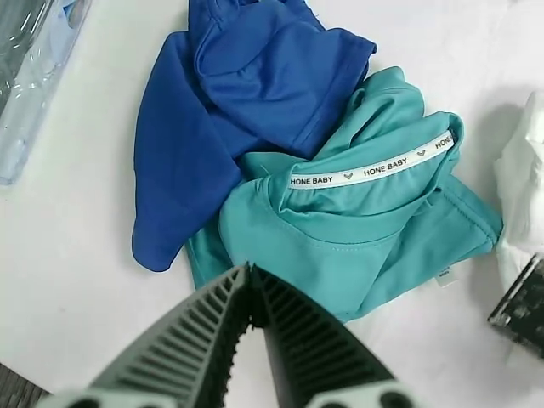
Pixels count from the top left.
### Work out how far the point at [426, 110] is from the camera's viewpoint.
~29.5cm.

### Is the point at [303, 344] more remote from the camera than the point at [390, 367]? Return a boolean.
False

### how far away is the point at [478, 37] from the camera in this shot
~29.2cm.

